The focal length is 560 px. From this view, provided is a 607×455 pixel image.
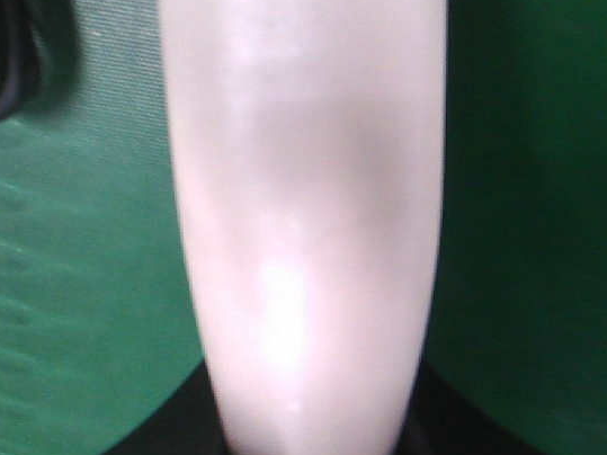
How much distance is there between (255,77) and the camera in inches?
2.75

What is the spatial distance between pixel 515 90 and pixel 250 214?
79 millimetres

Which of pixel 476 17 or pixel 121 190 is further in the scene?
pixel 121 190

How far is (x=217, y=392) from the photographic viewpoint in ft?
0.275

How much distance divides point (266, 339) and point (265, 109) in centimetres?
3.2

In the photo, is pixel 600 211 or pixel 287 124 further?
pixel 600 211

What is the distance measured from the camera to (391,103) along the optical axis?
73mm

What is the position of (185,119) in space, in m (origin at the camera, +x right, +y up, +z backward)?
(-0.016, 0.015, -0.077)

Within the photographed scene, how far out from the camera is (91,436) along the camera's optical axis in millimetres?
181

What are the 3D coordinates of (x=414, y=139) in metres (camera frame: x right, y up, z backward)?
(0.015, 0.012, -0.077)

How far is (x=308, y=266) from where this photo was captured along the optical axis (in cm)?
7.4

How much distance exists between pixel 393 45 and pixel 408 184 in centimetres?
1.9

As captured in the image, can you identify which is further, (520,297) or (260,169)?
(520,297)

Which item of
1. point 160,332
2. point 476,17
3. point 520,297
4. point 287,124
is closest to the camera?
point 287,124

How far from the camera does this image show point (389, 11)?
0.230 feet

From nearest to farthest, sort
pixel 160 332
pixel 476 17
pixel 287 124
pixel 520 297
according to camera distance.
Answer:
pixel 287 124, pixel 476 17, pixel 520 297, pixel 160 332

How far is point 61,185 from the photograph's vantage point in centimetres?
14.9

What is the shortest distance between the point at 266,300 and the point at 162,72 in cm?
7.9

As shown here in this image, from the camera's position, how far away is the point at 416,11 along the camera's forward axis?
7.2cm

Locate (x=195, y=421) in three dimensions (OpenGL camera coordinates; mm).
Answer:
(-15, -27, -77)

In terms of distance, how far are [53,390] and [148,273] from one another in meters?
0.055

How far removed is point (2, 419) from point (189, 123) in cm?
15.5

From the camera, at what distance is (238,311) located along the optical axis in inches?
3.07
